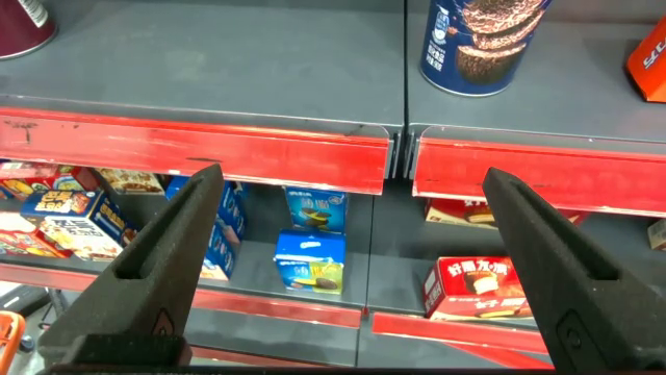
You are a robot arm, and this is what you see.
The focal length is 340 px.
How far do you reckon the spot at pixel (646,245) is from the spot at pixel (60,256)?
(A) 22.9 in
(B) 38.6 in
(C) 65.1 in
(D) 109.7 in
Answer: (B)
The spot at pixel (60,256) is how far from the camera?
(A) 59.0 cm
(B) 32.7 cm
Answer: (A)
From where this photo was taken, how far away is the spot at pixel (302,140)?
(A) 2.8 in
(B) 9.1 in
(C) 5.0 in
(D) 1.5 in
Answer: (B)
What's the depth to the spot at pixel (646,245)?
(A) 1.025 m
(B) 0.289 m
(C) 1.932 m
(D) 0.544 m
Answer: (D)
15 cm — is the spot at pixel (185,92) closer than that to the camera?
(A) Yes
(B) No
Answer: (B)
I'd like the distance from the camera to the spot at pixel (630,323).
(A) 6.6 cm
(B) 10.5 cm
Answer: (A)
